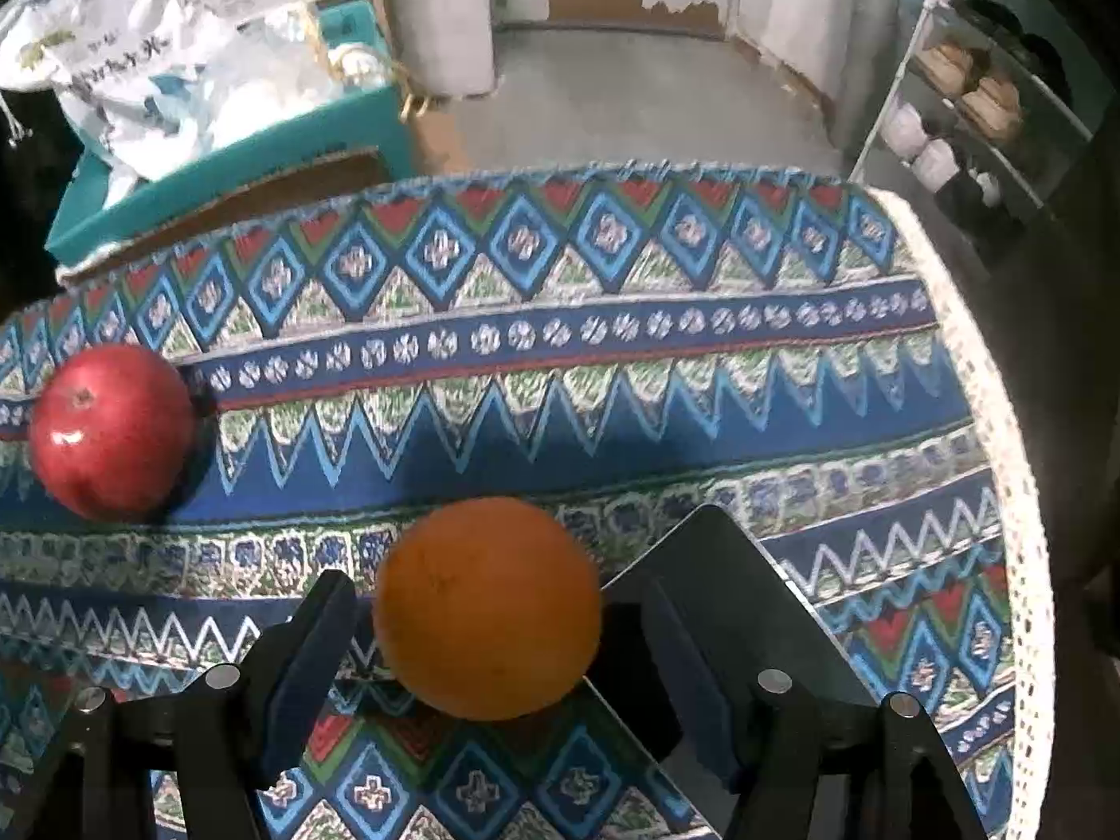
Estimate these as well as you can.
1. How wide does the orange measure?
Something like 5.9 cm.
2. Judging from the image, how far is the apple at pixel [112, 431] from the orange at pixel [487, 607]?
13.7 cm or so.
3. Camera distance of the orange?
The depth is 11.1 cm.
